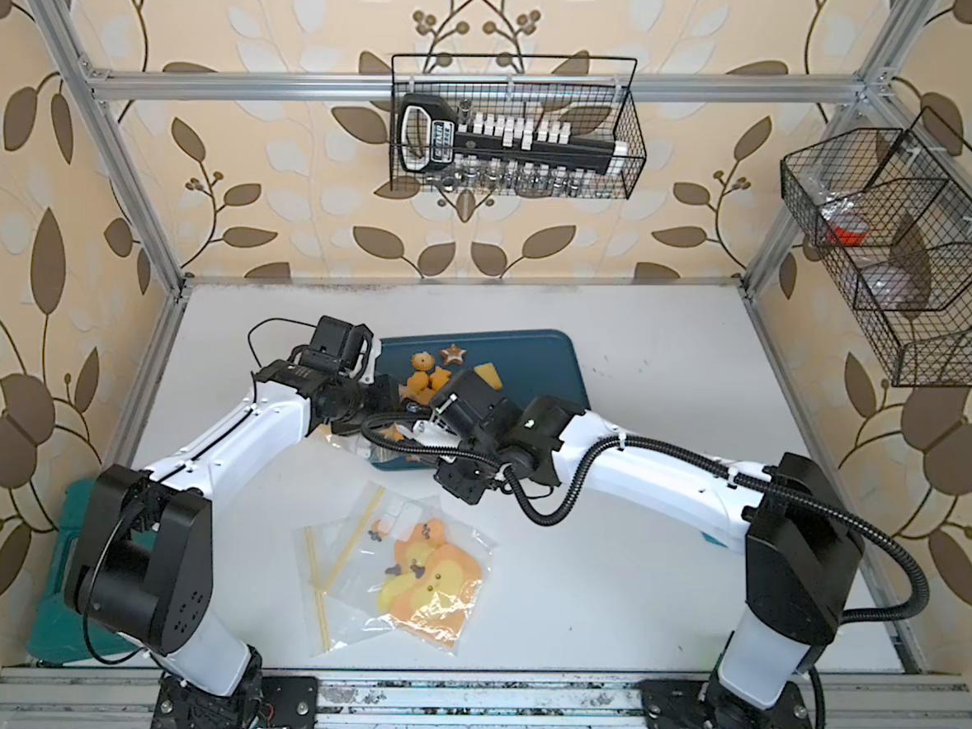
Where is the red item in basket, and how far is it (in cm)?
(836, 234), 82.4 cm
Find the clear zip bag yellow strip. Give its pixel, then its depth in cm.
(347, 556), 88.5 cm
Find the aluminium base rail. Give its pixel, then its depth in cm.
(25, 713), 76.5 cm
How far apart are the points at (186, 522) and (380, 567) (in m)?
0.490
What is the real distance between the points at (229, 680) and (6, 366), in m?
0.500
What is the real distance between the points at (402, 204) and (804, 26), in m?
0.674
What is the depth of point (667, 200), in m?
1.116
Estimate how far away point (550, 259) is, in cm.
121.7
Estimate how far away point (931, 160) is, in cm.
79.0
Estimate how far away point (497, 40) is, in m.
0.895
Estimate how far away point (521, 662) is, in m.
0.793
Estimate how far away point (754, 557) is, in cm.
44.9
